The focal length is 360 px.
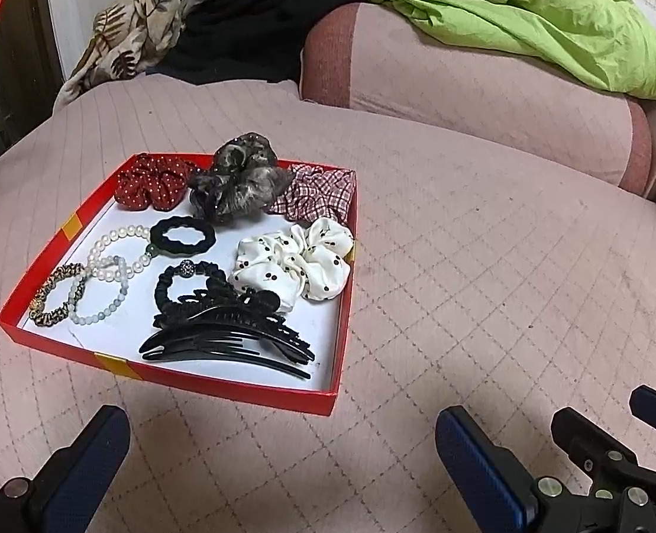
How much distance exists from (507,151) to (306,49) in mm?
425

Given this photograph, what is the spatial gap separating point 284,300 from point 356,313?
6.7cm

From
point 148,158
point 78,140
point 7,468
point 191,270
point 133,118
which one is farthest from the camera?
point 133,118

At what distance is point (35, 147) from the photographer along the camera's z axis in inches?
19.05

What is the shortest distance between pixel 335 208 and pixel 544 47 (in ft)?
1.918

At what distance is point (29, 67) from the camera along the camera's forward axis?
718mm

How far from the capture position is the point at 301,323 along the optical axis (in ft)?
0.845

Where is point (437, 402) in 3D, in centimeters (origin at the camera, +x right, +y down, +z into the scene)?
(7.6, 9.0, 22.7)

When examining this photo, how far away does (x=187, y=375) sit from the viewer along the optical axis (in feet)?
0.642

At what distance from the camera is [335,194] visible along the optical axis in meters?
0.338

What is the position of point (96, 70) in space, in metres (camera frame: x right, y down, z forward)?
(-0.529, -0.493, 0.651)

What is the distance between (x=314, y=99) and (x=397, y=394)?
60.3 cm

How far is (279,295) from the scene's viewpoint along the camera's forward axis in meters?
0.234

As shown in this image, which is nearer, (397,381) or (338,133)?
(397,381)

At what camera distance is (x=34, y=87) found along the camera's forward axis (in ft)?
2.497

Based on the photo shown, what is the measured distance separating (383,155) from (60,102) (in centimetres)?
78.2

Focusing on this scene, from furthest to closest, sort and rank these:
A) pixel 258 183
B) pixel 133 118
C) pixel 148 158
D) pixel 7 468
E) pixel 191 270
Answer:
pixel 133 118, pixel 148 158, pixel 258 183, pixel 191 270, pixel 7 468

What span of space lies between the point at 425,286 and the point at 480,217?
6.03 inches

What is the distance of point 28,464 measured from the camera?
15.2cm

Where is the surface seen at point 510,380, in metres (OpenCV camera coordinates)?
(0.143, 0.083, 0.246)

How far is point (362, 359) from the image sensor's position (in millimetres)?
247

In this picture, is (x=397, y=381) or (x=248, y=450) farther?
(x=397, y=381)
